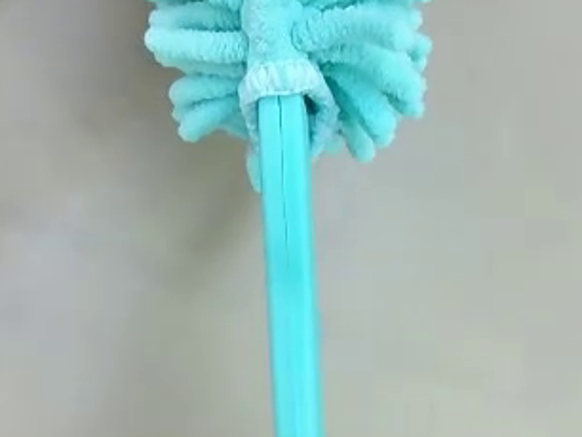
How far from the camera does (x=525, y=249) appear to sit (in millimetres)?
325

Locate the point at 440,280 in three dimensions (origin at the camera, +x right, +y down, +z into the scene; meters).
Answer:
(0.069, 0.027, 0.313)

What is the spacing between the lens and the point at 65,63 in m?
0.284

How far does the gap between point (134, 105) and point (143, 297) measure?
0.082 metres

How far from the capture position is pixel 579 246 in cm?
33.3

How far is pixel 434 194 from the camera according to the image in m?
0.316

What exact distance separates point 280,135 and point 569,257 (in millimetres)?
251

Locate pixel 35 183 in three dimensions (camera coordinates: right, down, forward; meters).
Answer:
(-0.106, -0.017, 0.276)

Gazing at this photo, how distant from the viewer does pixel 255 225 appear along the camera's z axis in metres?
0.296

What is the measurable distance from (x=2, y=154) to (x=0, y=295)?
0.059 meters

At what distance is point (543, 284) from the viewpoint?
32.6 centimetres

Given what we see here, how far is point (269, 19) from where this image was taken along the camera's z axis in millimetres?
123

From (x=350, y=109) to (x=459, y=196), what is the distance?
0.628ft

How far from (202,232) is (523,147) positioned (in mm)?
163

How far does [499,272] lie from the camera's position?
320 mm

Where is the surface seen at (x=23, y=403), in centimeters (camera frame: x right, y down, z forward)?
(-11.1, 7.5, 26.5)

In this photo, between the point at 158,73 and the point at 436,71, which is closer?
the point at 158,73

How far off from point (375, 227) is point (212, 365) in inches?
3.73

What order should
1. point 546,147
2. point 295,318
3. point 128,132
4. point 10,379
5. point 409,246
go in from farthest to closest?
point 546,147 → point 409,246 → point 128,132 → point 10,379 → point 295,318

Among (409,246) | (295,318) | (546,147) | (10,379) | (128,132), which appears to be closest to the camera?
(295,318)

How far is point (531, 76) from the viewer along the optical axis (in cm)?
33.6

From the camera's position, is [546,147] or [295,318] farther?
[546,147]

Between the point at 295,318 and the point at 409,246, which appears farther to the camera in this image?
the point at 409,246
